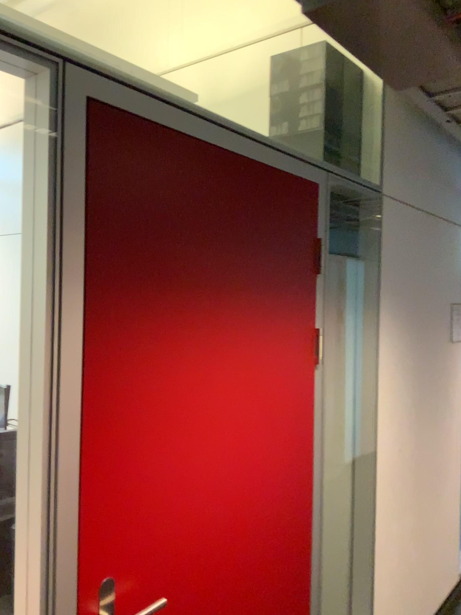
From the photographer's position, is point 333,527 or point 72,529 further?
point 333,527

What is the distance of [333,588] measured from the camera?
217cm

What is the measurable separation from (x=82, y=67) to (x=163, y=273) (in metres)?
0.46

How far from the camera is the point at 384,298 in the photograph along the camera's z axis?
7.52ft

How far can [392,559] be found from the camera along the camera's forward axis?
2441 mm

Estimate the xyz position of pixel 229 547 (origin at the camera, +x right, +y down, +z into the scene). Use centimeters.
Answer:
(0, 65, 148)

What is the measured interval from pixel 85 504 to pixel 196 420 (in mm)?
358

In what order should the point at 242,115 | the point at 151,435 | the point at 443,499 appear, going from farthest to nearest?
the point at 443,499 → the point at 242,115 → the point at 151,435

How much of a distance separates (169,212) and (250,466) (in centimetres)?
76

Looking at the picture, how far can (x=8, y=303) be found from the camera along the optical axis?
4186 mm

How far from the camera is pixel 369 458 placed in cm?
226

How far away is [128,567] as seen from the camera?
118cm

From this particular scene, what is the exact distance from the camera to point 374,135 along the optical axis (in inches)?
89.1

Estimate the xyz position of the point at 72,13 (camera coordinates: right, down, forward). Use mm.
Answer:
(-978, -1816, 3281)

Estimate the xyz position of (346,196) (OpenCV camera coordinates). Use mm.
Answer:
(474, -452, 2192)

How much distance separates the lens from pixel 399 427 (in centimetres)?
249

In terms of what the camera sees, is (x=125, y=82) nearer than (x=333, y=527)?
Yes

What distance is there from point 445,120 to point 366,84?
0.54 meters

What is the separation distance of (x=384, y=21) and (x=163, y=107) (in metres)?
0.49

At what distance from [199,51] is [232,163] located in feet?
5.68

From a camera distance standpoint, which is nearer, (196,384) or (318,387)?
(196,384)

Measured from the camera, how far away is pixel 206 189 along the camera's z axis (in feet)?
4.43

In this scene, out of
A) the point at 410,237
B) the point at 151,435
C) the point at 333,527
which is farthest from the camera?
the point at 410,237
